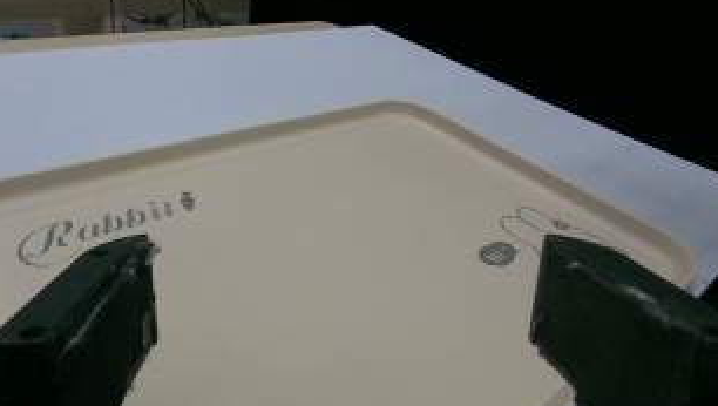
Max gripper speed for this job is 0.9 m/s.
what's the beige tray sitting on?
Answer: a flat white surface
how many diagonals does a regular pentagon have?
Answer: A regular pentagon has five diagonals.
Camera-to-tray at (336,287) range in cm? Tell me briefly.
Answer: The camera is 27 cm from the tray at (336,287).
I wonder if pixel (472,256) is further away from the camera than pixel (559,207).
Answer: No.
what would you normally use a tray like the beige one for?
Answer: carrying or serving food and drinks
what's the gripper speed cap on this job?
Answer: The gripper speed is capped at 0.9 m/s.
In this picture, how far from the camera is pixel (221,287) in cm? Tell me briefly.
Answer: Depth: 25 cm.
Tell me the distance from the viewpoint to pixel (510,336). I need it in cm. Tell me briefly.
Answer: It's about 27 cm away.
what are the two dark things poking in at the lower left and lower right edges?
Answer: They're the two fingers of the gripper.
